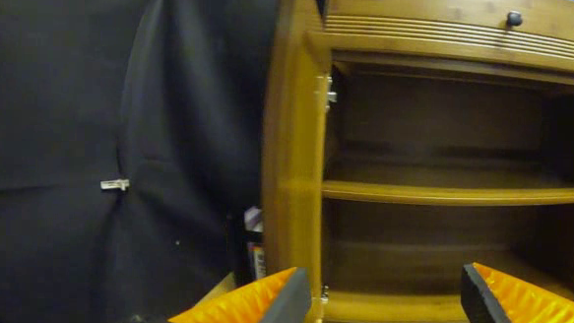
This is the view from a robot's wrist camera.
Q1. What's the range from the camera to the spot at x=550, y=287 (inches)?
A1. 19.1 inches

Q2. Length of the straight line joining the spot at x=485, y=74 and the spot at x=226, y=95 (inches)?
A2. 28.9 inches

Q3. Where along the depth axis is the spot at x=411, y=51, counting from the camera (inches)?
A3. 15.5 inches

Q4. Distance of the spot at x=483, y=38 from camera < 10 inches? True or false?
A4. False

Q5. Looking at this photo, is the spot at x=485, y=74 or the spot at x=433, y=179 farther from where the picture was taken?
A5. The spot at x=433, y=179

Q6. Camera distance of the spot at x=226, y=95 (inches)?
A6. 36.8 inches

